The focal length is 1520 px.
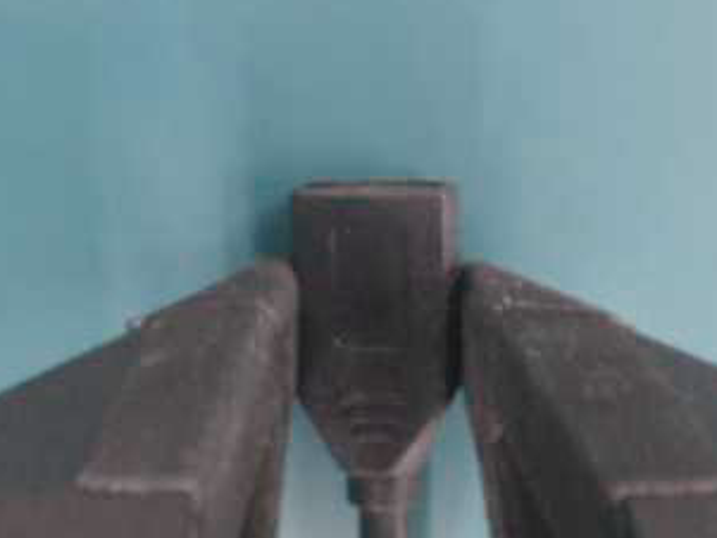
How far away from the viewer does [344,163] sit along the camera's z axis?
158mm

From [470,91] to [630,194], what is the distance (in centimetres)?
2.0

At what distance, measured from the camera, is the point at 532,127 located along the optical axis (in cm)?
15.6

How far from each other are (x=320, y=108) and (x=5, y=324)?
4.1 cm

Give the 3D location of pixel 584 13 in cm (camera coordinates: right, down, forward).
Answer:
(2.3, -2.6, 15.4)

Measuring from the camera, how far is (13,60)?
0.518ft

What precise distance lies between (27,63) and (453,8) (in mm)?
45

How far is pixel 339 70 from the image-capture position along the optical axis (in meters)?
0.156

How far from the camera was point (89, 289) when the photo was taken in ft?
0.529

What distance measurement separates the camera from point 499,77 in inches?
6.13

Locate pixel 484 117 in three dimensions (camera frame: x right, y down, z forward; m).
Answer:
(0.013, -0.016, 0.157)

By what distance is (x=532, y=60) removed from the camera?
155mm

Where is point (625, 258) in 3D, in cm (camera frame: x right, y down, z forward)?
(2.8, -0.1, 15.8)

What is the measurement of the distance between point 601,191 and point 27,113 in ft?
0.199

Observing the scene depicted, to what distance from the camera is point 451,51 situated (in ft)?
0.510

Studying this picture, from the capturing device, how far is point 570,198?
0.158 m
